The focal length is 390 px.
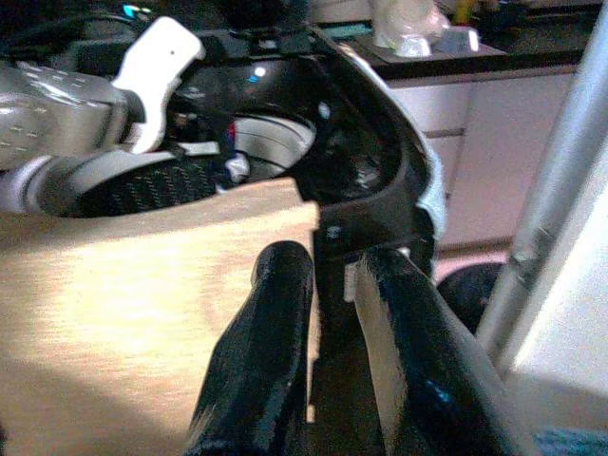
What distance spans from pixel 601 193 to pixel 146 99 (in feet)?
1.19

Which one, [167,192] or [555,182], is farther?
[167,192]

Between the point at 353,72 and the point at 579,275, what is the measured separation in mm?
305

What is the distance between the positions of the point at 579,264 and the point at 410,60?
0.69m

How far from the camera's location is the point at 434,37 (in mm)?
909

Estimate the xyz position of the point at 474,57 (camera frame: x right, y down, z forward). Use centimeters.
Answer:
(37.6, -36.8, 84.3)

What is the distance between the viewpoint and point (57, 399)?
1.128 feet

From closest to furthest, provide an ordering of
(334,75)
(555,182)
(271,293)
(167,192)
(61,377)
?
(271,293)
(555,182)
(61,377)
(334,75)
(167,192)

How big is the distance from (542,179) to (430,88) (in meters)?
0.65

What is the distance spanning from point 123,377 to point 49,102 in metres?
0.24

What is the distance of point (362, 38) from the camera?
100.9 centimetres

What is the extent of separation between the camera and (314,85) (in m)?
0.52

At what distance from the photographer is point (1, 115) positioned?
237 mm

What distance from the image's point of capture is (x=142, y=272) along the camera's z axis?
0.994 feet

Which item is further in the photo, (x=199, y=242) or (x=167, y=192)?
(x=167, y=192)

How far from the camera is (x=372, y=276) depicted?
8.9 cm

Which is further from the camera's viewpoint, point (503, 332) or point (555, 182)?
point (503, 332)

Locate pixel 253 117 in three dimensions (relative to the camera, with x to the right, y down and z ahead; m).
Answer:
(-0.082, -0.173, 0.620)

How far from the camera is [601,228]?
0.26 m

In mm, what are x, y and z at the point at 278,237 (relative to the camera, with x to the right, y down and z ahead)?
(-20, 10, 312)

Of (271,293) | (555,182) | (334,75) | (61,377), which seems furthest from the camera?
(334,75)

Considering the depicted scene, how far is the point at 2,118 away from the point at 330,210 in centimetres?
22.8

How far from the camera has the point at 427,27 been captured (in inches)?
36.00
